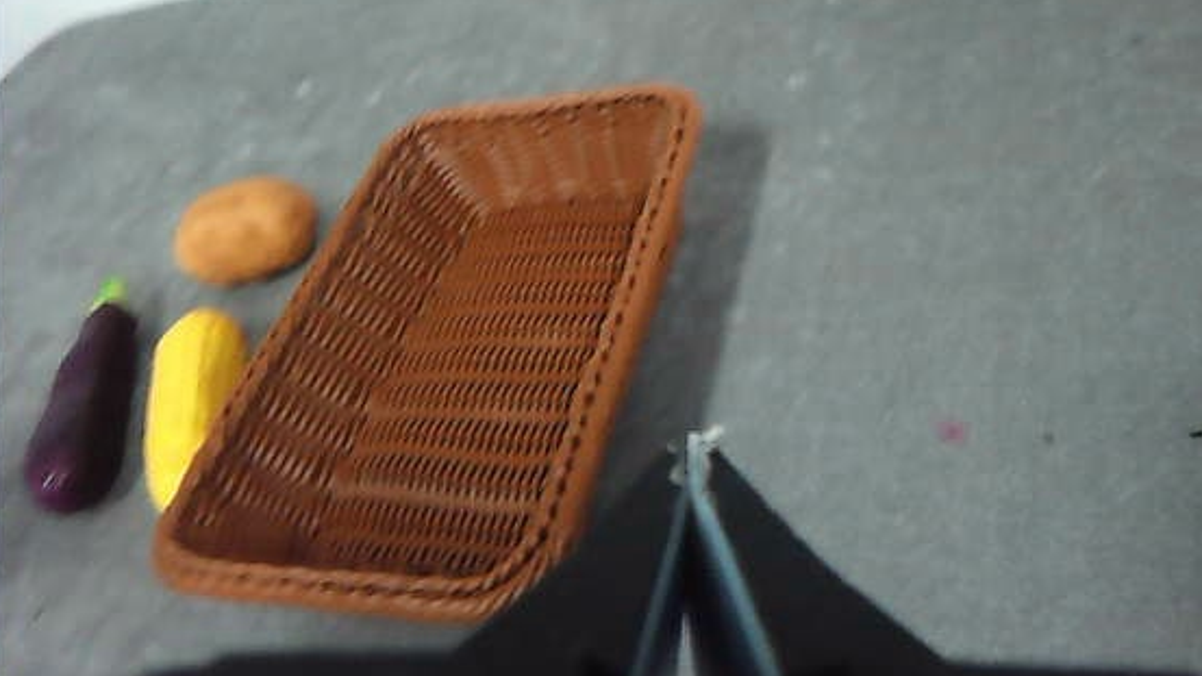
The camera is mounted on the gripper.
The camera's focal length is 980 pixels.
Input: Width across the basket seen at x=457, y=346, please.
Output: roughly 11.1 in
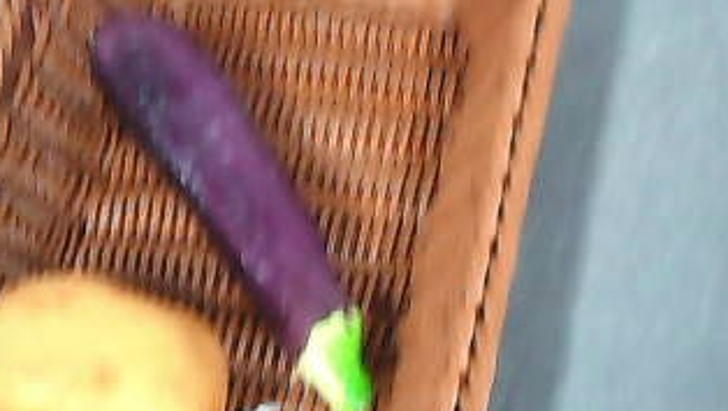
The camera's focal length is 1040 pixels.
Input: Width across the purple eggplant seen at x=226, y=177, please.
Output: roughly 1.3 in
